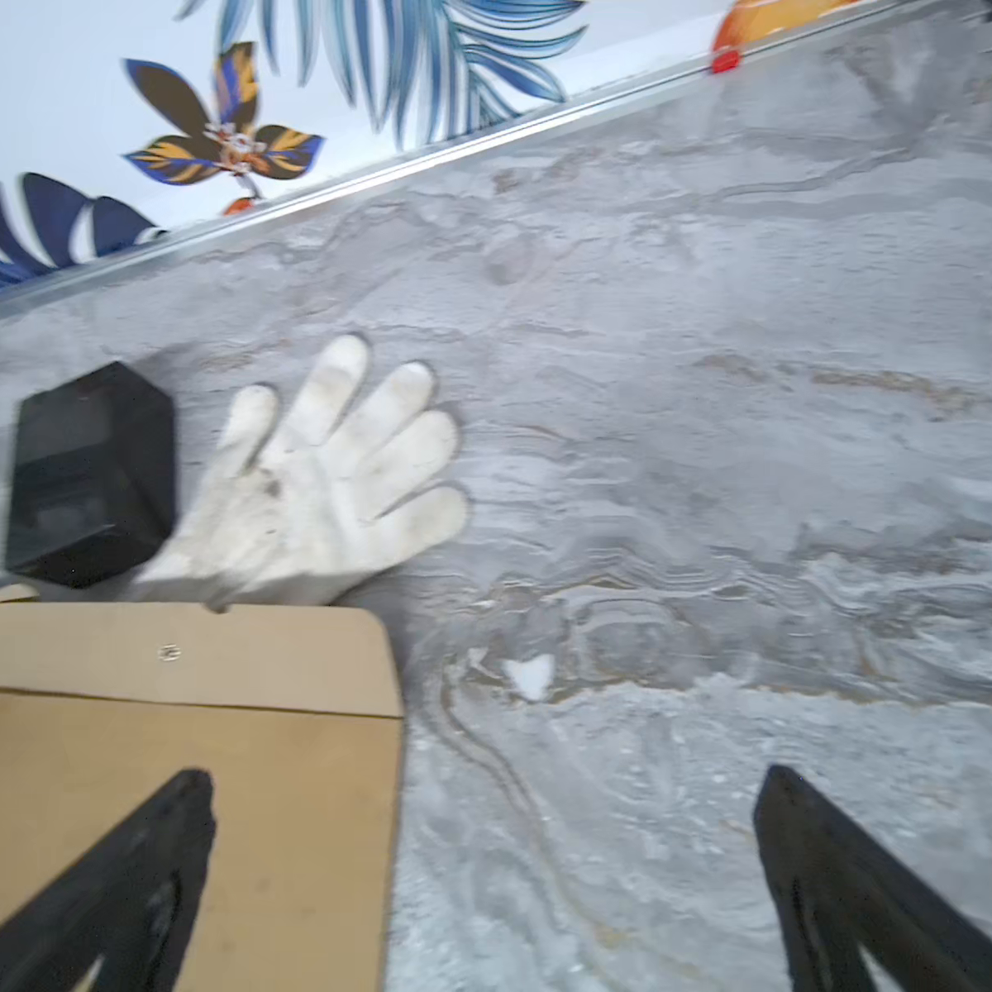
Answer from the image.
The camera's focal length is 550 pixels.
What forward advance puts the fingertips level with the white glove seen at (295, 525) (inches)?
7.7 in
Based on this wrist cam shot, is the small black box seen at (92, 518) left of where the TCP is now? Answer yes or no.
yes
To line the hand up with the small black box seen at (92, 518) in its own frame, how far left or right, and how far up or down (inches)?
8.1 in to the left / 2.1 in down
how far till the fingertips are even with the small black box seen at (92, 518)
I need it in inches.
7.2 in
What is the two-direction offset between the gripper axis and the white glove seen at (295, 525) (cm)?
10.7 cm to the left / 6.4 cm down
